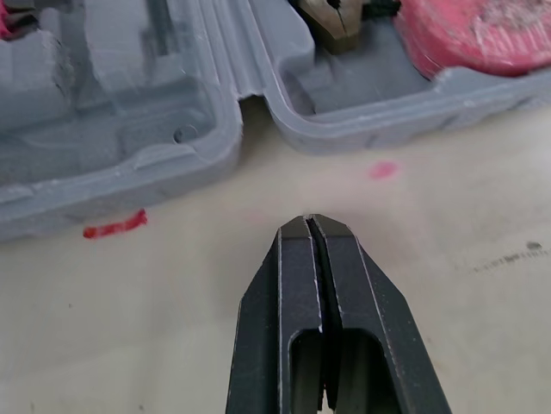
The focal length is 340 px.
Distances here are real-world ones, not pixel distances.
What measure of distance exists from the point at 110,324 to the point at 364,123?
0.09 metres

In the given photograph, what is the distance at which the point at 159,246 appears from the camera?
0.10 meters

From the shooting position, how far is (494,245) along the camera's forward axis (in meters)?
0.10

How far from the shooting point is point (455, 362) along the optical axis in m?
0.09

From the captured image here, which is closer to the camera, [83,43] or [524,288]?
[524,288]

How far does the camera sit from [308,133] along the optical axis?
0.305ft

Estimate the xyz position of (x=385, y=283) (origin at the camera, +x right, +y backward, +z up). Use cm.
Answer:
(2.2, -6.8, -1.5)

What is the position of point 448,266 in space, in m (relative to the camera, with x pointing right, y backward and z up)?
(0.050, -0.096, -0.016)

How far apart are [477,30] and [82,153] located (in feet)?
0.42

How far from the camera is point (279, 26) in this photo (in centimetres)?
10.6

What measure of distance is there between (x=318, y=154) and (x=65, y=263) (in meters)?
0.08

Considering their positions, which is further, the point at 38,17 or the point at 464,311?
the point at 38,17

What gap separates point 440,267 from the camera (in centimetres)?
9.7

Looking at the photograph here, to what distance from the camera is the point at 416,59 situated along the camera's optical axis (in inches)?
4.39

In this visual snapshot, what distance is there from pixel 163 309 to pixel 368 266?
5.8cm

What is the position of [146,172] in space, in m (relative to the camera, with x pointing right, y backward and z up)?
(-0.033, -0.088, 0.010)

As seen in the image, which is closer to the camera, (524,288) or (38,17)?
(524,288)

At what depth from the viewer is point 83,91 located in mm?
108

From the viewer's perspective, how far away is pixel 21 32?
115 mm

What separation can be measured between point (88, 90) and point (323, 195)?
0.270 ft

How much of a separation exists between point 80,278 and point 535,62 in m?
0.15
